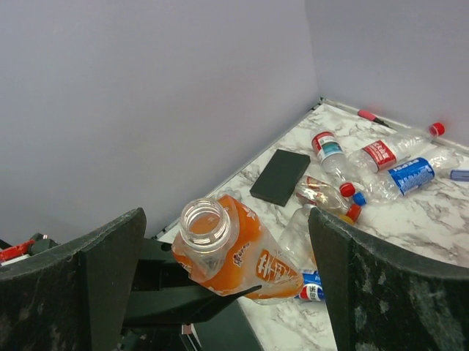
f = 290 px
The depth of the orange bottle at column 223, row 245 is 18 cm.
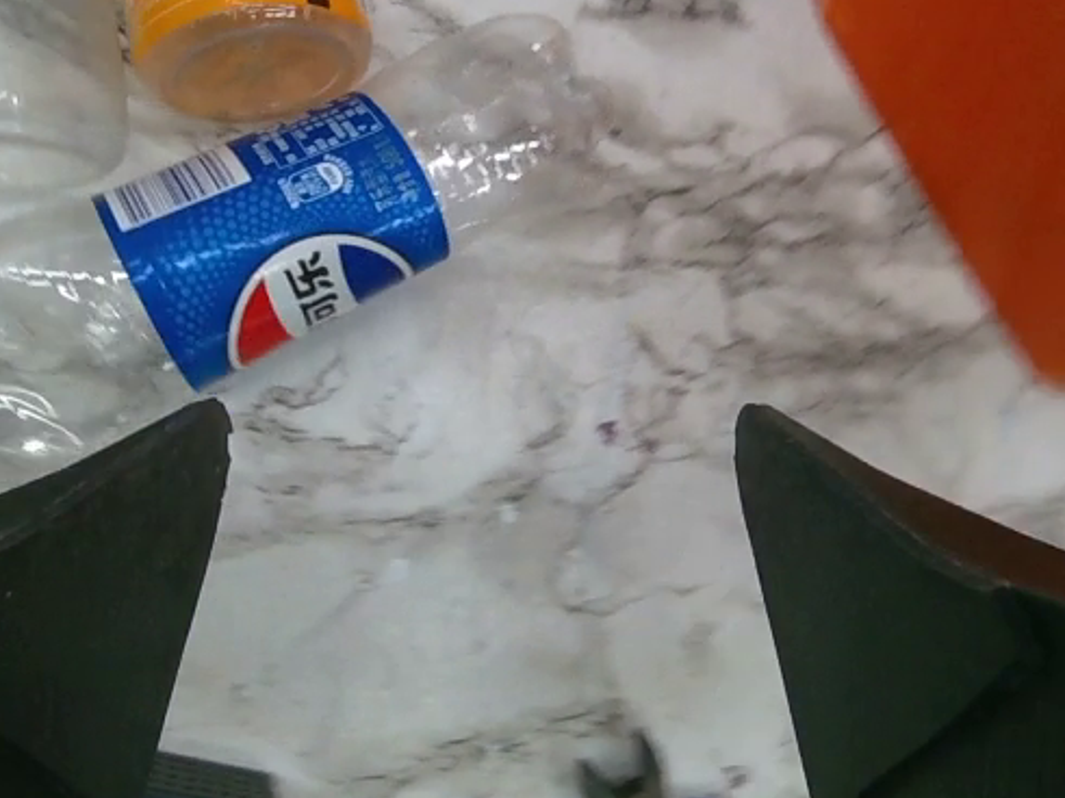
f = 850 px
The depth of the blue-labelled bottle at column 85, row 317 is 25 cm.
